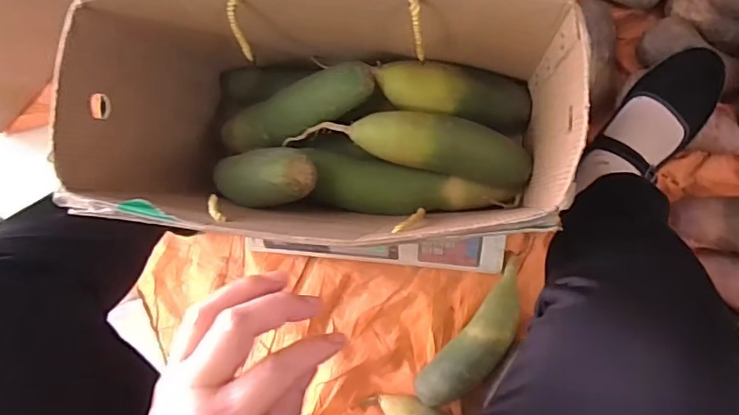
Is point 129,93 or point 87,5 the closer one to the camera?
point 87,5

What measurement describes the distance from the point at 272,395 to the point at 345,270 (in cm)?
45.3

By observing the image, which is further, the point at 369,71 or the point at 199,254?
the point at 199,254

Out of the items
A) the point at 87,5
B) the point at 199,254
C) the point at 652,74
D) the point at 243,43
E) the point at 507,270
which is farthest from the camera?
the point at 199,254

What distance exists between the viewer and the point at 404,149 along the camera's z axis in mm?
494

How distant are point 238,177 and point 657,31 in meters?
0.52

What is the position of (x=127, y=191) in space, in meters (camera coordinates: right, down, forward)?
(-0.213, -0.015, 0.494)

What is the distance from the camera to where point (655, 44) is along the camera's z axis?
61.2 cm

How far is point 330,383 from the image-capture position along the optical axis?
0.72 metres

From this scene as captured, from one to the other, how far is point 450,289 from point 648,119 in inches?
12.42

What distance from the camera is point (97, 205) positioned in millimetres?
403

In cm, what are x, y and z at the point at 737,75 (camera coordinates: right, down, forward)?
(44.9, -16.2, 61.5)

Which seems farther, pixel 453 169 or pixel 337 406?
pixel 337 406

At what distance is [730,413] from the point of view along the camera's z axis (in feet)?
0.87

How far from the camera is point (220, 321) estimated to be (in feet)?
0.91

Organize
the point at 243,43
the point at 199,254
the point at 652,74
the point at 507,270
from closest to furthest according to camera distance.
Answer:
the point at 243,43, the point at 652,74, the point at 507,270, the point at 199,254

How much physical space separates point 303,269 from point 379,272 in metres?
0.10

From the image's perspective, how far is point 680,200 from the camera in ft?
2.06

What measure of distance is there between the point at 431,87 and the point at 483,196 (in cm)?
12.3

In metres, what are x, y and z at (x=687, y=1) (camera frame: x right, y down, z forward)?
(0.386, -0.251, 0.612)

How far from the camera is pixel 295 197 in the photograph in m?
0.48

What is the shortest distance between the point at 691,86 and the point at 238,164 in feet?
1.59

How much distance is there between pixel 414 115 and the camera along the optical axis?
49.8cm
